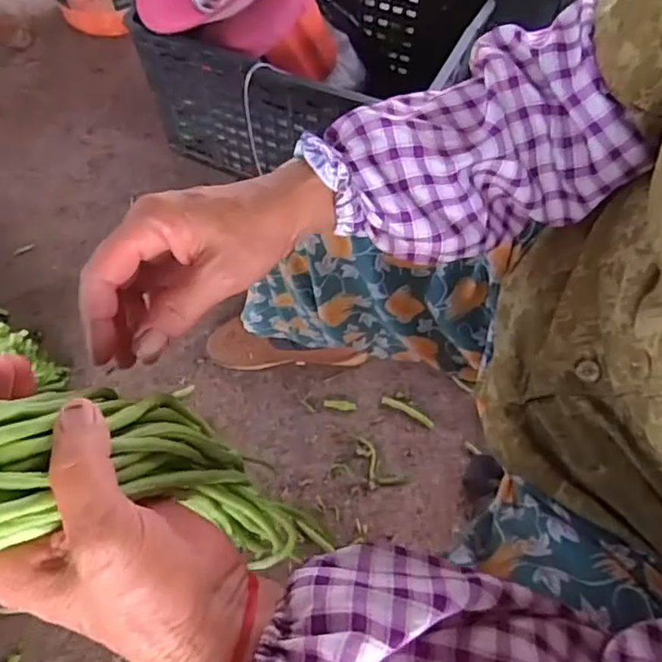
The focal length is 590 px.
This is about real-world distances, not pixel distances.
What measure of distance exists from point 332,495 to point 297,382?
161 mm

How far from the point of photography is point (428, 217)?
0.33m

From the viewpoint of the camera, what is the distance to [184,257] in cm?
29.9

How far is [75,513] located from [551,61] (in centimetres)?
32.3

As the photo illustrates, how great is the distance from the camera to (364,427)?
0.79 metres

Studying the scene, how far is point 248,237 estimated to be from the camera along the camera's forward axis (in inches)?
11.74

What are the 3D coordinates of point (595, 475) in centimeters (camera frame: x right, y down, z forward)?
(14.2, 7.7, 33.1)

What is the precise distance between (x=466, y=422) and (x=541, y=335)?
431 millimetres

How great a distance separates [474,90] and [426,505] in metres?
0.53

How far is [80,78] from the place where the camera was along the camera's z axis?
3.919 ft

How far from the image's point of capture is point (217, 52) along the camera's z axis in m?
0.82

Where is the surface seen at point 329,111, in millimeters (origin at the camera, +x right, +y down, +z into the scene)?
(-3, -318, 831)

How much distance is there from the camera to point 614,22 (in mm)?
275

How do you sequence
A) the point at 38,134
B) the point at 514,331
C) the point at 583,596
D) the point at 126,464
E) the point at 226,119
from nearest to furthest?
the point at 126,464
the point at 583,596
the point at 514,331
the point at 226,119
the point at 38,134

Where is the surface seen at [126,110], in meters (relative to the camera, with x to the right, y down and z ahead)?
(-0.416, -0.448, 1.155)

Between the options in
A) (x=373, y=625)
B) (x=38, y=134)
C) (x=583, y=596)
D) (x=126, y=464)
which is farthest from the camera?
(x=38, y=134)

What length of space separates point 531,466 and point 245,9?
75.7 centimetres

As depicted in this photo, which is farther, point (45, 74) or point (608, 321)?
point (45, 74)

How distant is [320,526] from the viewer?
730mm

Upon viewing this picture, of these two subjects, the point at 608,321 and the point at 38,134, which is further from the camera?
the point at 38,134

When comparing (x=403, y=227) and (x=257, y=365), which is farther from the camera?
(x=257, y=365)

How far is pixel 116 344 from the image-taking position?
29.9cm

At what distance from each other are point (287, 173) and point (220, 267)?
0.219 ft
